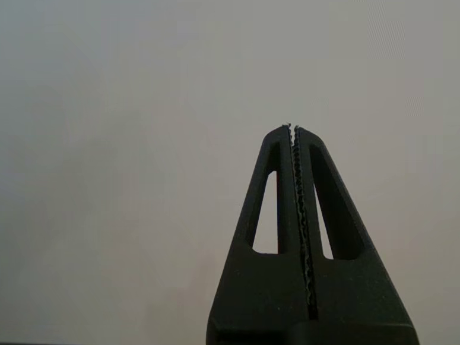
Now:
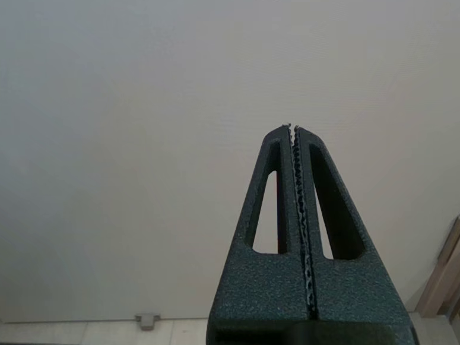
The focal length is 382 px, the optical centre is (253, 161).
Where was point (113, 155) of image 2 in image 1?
[86, 246]
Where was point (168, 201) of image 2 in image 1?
[147, 292]
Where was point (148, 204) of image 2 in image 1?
[124, 290]
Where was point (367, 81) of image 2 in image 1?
[405, 239]
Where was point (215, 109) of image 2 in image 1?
[210, 230]
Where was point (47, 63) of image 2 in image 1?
[8, 155]
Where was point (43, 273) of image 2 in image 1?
[11, 317]
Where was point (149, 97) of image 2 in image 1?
[132, 206]
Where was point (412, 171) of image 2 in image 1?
[435, 319]
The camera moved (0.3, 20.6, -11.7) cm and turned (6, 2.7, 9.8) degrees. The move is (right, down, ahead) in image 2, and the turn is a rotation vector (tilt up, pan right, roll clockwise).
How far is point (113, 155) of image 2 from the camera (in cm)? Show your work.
Match in image 1: (86, 246)
Lens distortion: small
With the camera's turn undone = (86, 246) rotated by (-6, -2.7, -9.8) degrees = (80, 322)
Parallax in y = 322 - 155 = 167 px
Pixels from centre = 322 - 161 = 161 px
Depth = (focal length · move down - pixels from centre · move ahead) / parallax = (382 · 20.6 - 161 · (-11.7)) / 167 = (7869.2 - (-1883.7)) / 167 = 9752.9 / 167 = 58.4 cm
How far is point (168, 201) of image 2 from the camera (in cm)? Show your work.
Match in image 1: (147, 292)
Lens distortion: small
With the camera's turn undone = (147, 292) rotated by (-6, -2.7, -9.8) degrees = (151, 360)
Parallax in y = 360 - 201 = 159 px
Pixels from centre = 360 - 161 = 199 px
Depth = (focal length · move down - pixels from centre · move ahead) / parallax = (382 · 20.6 - 199 · (-11.7)) / 159 = (7869.2 - (-2328.3)) / 159 = 10197.5 / 159 = 64.1 cm
